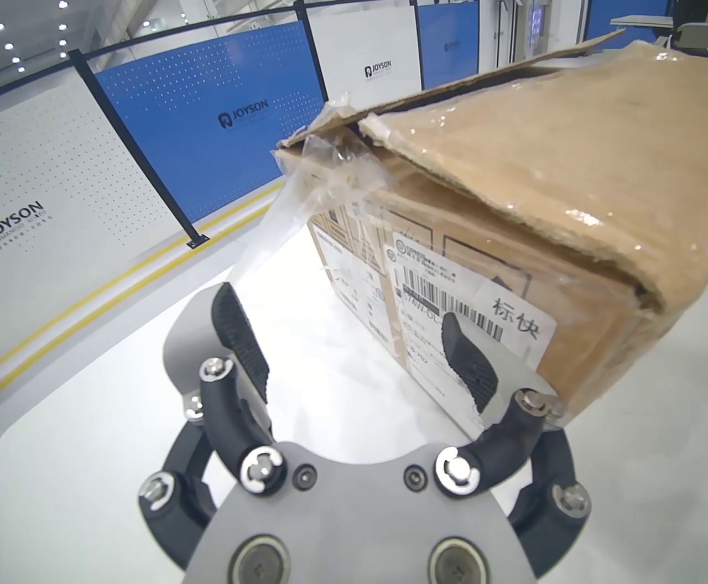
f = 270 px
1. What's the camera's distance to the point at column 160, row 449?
22.3 cm.
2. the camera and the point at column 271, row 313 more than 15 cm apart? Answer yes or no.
Yes.
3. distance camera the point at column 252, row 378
9.6 cm.
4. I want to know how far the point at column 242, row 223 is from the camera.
196.9 cm.
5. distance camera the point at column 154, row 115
146.9 cm.
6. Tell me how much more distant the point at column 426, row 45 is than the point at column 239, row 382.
257.1 cm.
